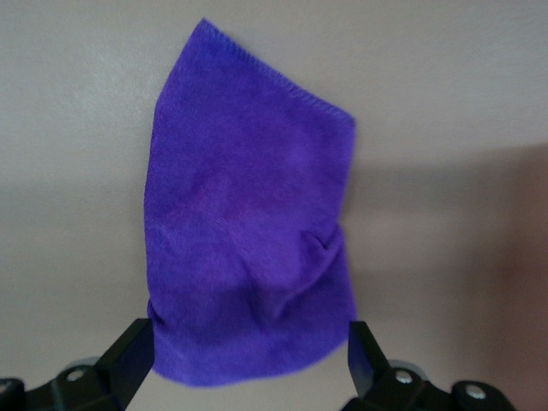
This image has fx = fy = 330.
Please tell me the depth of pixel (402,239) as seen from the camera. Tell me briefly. Maybe 22.4 cm.
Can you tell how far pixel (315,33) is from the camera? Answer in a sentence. It's roughly 19.9 cm from the lens.
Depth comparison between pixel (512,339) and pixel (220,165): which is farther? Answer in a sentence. Pixel (512,339) is more distant.
